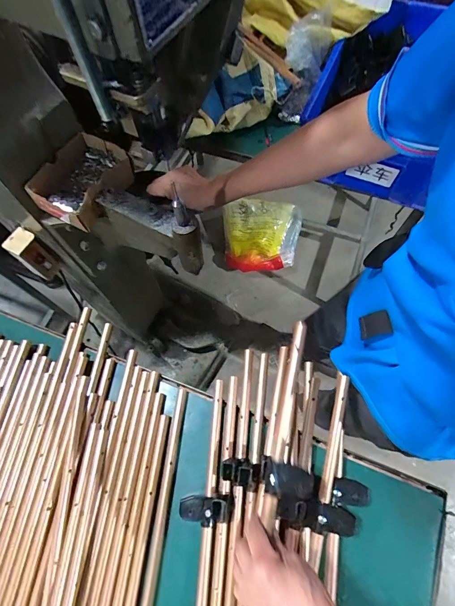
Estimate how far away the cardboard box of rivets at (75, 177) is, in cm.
55.0
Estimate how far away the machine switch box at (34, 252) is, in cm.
67.3
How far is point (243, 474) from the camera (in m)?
0.491
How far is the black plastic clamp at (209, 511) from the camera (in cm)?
49.7
